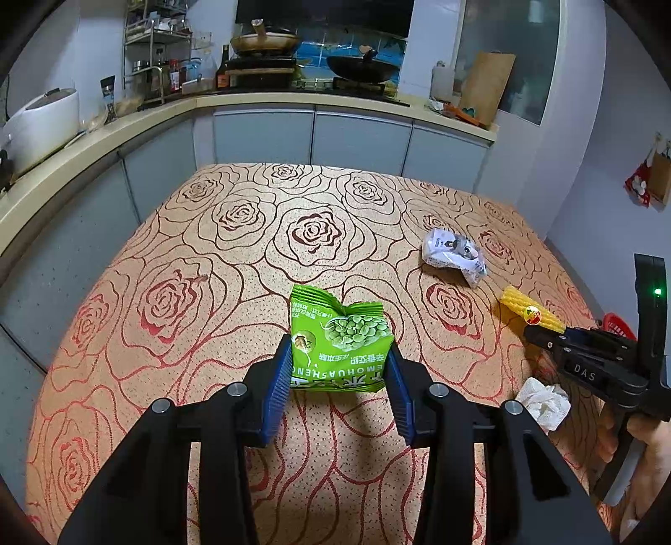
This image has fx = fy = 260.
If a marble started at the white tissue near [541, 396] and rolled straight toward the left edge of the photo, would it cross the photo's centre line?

yes

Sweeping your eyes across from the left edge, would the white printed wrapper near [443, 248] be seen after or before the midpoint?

after

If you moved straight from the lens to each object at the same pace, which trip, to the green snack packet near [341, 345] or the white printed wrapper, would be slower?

the white printed wrapper

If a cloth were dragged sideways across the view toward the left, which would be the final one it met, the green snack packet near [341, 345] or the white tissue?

the green snack packet

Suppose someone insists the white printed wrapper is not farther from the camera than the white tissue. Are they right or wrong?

wrong

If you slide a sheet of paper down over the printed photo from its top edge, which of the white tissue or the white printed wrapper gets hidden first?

the white printed wrapper

